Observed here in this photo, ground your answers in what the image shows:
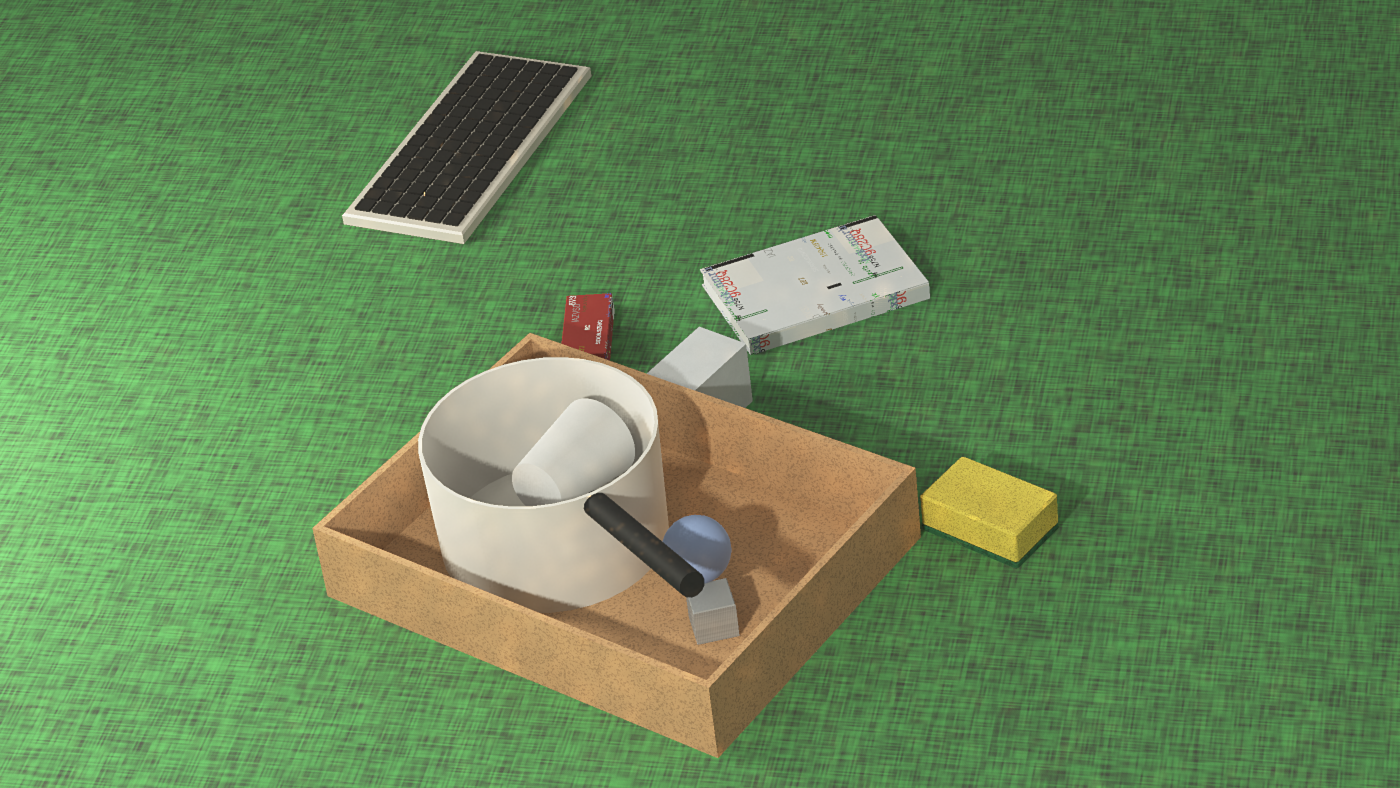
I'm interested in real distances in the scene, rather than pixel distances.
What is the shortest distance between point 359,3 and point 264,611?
97.2 centimetres

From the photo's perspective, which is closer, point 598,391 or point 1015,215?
point 598,391

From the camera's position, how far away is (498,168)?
329.8 cm

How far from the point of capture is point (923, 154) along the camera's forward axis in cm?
327.5

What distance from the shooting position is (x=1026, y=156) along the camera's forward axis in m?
3.254

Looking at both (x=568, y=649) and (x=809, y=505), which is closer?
(x=568, y=649)

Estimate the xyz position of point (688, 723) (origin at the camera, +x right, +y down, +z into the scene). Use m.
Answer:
(-0.009, 0.257, 2.642)

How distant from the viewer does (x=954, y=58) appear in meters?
3.404

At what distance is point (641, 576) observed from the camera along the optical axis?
9.244 feet

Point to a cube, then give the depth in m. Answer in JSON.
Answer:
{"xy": [713, 613], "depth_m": 2.729}

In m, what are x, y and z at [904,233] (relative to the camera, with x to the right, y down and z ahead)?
(0.192, -0.150, 3.174)

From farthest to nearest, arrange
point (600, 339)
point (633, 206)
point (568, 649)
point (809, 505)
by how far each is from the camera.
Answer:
point (633, 206)
point (600, 339)
point (809, 505)
point (568, 649)

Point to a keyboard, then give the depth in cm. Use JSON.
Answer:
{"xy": [467, 147], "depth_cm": 333.3}

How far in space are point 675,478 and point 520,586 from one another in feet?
0.672

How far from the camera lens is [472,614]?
2733 mm

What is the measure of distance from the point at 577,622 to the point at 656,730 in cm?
15.0

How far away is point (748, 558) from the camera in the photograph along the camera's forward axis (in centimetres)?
282.5

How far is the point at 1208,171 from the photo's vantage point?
3.205 m

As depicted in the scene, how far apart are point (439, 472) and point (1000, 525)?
18.74 inches
